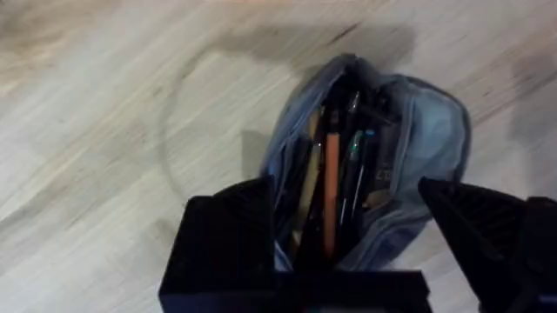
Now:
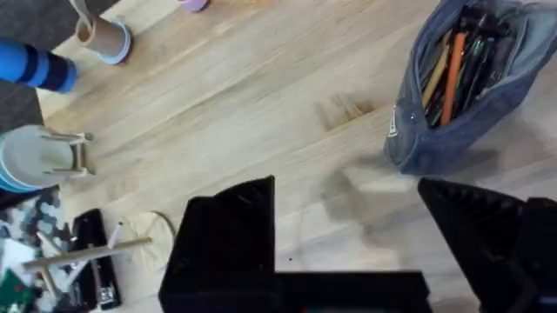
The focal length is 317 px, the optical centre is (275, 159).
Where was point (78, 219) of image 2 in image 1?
out of view
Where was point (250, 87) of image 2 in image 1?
[50, 208]
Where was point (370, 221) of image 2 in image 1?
out of view
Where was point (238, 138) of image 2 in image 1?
[61, 283]
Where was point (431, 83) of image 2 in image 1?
[305, 200]
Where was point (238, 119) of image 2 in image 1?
[51, 257]
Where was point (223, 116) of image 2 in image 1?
[23, 255]
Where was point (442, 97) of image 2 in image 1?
[321, 214]
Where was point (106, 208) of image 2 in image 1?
out of view
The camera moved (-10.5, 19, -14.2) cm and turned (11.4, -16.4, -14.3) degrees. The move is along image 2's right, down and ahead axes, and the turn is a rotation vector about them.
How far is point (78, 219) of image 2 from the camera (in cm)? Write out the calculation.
Match in image 1: out of view, so can't triangulate
Estimated depth ≈ 60.1 cm
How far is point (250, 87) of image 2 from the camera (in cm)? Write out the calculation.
Match in image 1: (50, 208)
Lens distortion: small
Corrected for the turn = (50, 208) rotated by (-11.4, 16.4, 14.3) degrees = (149, 222)
Parallax in y = 222 - 87 = 135 px
Pixels from centre = 222 - 159 = 63 px
Depth = (focal length * move down - pixels from centre * move ahead) / parallax = (317 * 19 - 63 * (-14.2)) / 135 = (6023 - (-894.6)) / 135 = 6917.6 / 135 = 51.2 cm
